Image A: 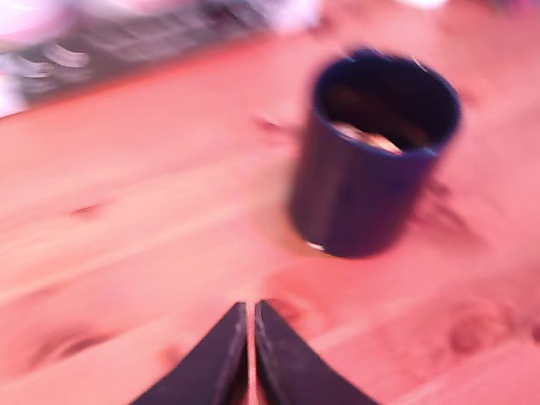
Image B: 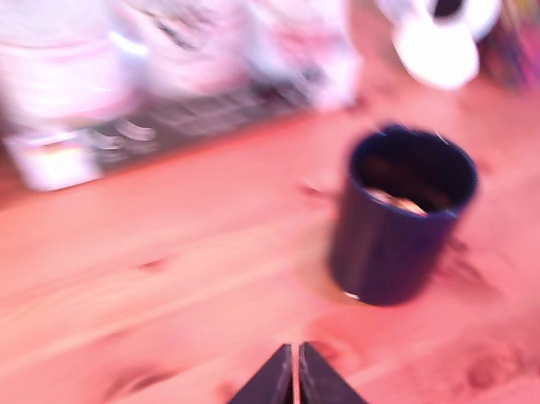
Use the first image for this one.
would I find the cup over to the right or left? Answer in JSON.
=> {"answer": "right"}
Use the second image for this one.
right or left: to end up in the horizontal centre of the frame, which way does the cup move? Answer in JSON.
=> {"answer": "left"}
